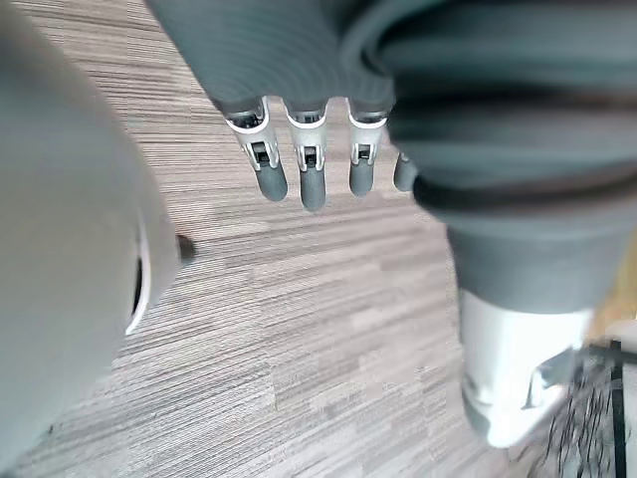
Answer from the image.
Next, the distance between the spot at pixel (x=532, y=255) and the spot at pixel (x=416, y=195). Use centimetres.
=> 2.1 cm.
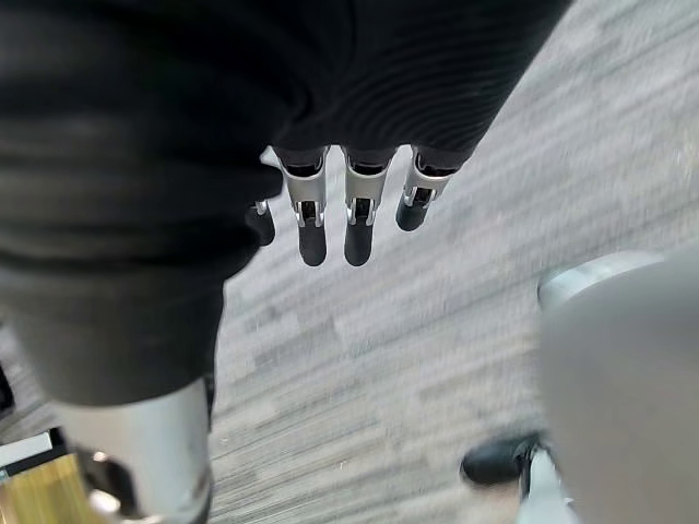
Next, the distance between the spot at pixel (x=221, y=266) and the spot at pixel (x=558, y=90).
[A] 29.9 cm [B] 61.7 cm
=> B
